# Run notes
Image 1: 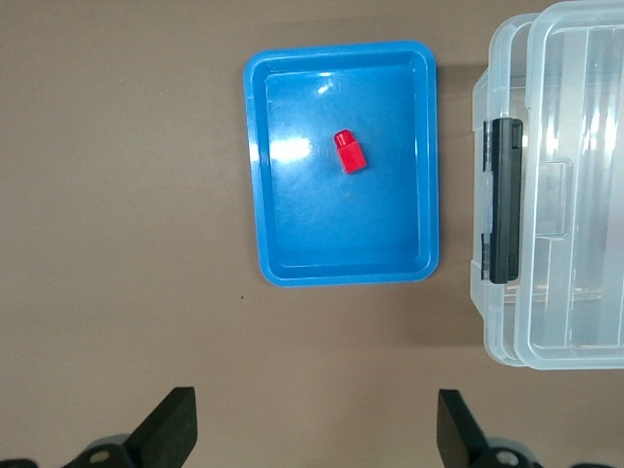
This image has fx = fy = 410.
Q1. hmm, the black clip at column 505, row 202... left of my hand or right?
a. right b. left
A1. a

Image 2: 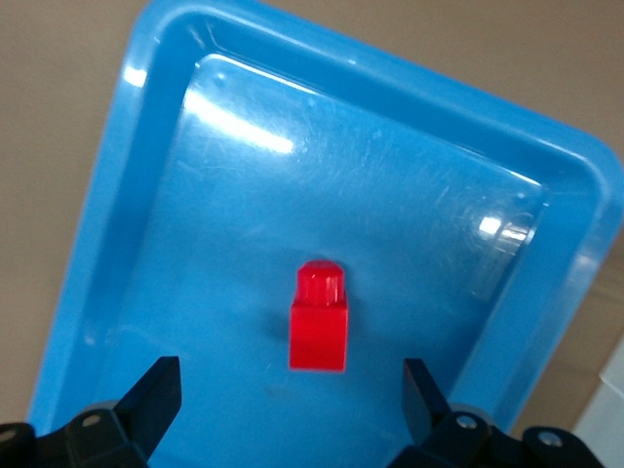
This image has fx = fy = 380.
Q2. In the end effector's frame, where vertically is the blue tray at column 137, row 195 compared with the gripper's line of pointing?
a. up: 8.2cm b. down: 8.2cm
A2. a

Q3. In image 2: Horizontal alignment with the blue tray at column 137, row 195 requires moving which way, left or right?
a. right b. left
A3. b

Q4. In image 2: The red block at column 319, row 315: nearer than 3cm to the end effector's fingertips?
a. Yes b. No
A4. b

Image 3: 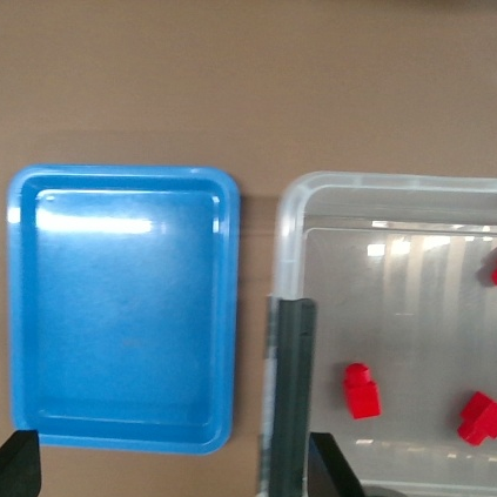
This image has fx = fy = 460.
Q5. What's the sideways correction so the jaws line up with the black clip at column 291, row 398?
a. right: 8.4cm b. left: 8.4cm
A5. a

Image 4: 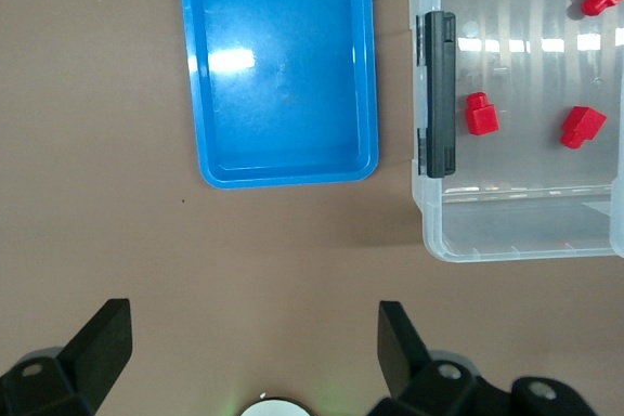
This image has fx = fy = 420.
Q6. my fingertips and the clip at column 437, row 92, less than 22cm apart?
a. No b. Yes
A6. a

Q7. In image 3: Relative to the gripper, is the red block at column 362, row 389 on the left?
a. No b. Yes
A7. a

